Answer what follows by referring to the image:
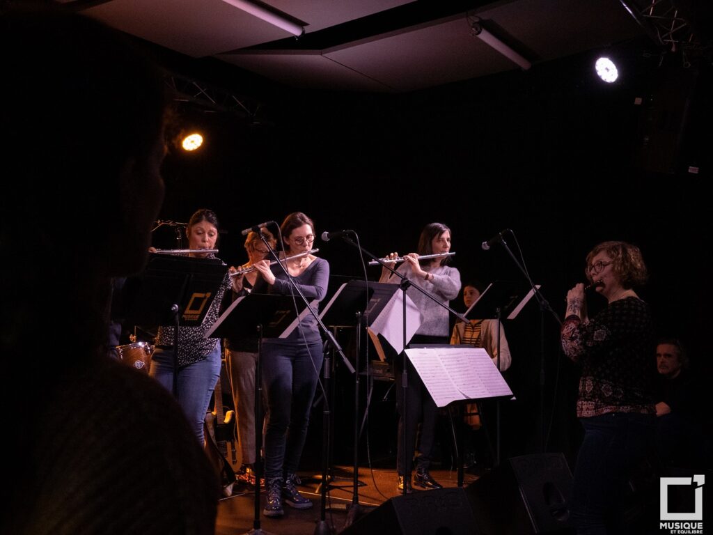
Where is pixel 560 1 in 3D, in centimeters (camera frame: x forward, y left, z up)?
(469, -148, 192)

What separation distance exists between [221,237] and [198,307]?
14.2 feet

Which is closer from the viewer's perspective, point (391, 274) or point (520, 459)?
point (520, 459)

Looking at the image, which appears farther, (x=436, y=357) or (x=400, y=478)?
(x=400, y=478)

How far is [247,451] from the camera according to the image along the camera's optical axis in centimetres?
482

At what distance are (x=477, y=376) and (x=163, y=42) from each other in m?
3.83

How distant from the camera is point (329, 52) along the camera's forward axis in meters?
5.88

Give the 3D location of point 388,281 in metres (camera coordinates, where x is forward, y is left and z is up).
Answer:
(4.96, -0.25, -0.10)

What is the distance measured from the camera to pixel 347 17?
5117 mm

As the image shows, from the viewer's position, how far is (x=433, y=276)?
479 cm

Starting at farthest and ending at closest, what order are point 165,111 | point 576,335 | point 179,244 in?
point 179,244 → point 576,335 → point 165,111

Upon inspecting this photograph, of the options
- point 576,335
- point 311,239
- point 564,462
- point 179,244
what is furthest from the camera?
point 179,244

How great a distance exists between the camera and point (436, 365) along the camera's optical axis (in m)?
3.75

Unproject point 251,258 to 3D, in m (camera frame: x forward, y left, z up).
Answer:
(4.82, 0.78, 0.07)

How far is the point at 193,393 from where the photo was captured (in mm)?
3648

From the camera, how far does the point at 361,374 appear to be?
19.3 ft

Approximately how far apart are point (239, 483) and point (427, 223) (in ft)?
11.4

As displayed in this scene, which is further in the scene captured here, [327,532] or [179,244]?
[179,244]

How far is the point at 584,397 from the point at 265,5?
3.61 metres

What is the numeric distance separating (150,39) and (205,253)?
7.94ft

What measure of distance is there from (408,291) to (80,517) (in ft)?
14.4

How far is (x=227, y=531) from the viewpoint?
3.69 m

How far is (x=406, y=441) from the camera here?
3.97 metres
